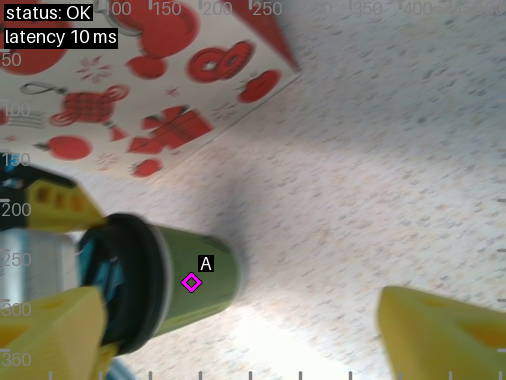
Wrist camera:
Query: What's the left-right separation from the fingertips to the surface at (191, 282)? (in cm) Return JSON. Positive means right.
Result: {"right_cm": -3.0}
